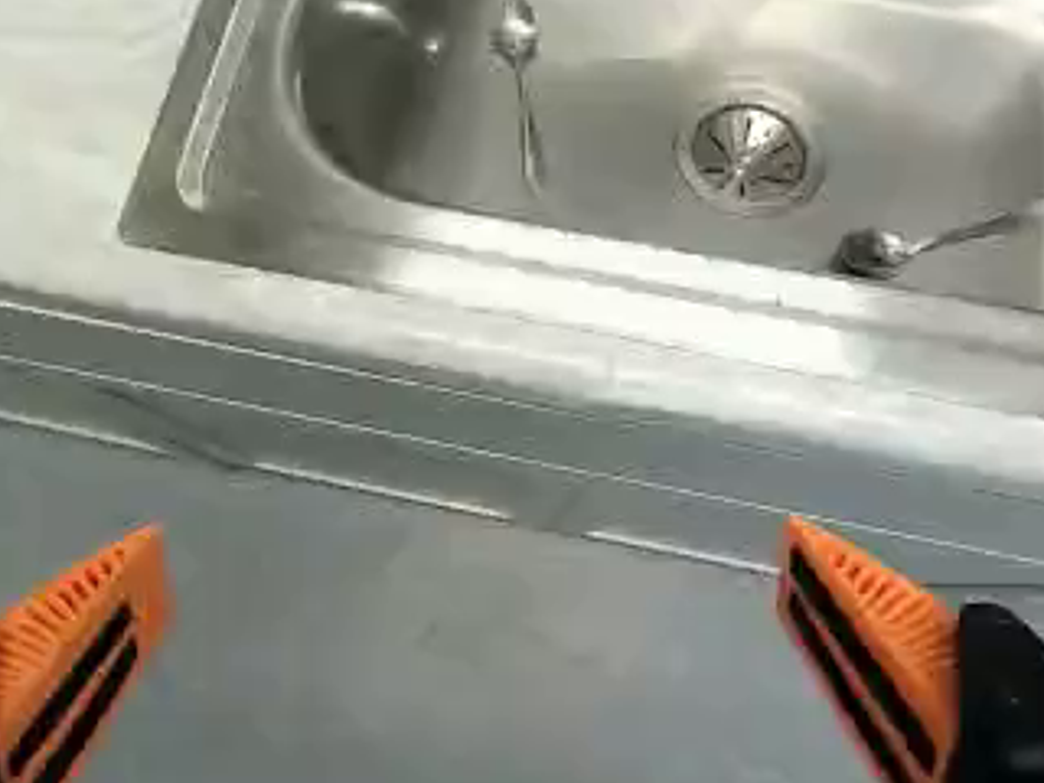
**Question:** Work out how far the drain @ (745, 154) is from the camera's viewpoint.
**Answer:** 59.1 centimetres or so.

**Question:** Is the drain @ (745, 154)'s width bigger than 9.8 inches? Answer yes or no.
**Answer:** No

